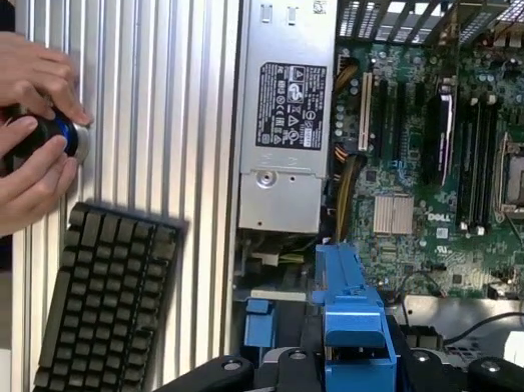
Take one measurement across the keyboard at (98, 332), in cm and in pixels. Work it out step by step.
Physical size ≈ 12.0 cm
Endpoints: (48, 321), (152, 345)
Size in pixels = √((152 - 48)² + (345 - 321)²) = 107 px
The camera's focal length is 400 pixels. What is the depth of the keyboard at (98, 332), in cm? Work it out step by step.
Distance = focal length × physical size / size in pixels = 400 × 12.0 / 107 = 44.9 cm
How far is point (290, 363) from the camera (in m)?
0.103
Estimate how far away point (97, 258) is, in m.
0.447
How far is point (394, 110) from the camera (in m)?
0.453
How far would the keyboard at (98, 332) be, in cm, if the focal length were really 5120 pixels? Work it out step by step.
Distance = focal length × physical size / size in pixels = 5120 × 12.0 / 107 = 574.2 cm
